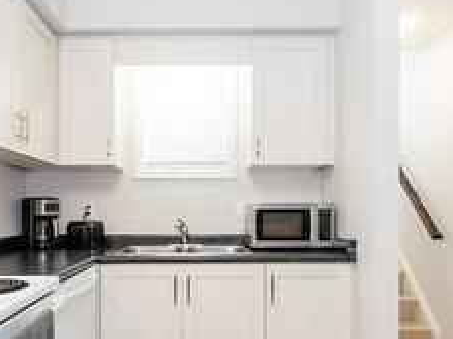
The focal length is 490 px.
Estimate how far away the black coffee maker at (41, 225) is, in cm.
308.0
